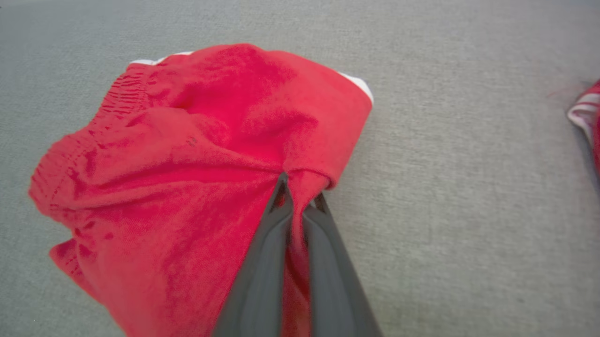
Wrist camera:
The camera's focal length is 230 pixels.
Range to the spot at (450,98)?
15.0 centimeters
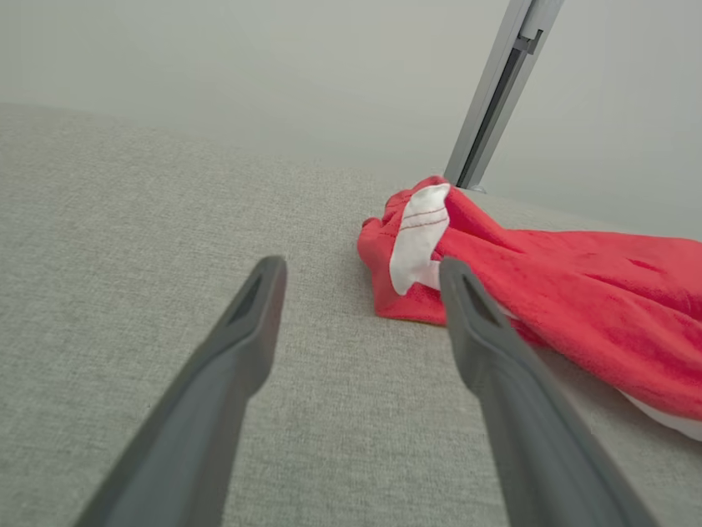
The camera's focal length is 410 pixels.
Range to the spot at (452,44)?
57.2 centimeters
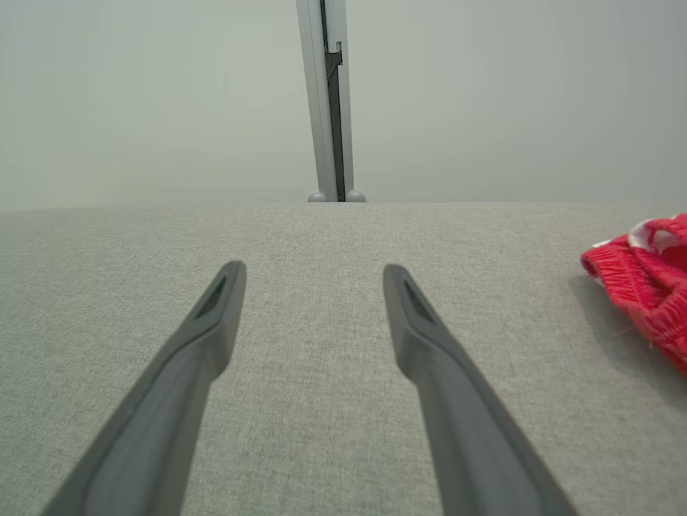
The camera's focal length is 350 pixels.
Range to the spot at (190,138)?
66.1 centimeters
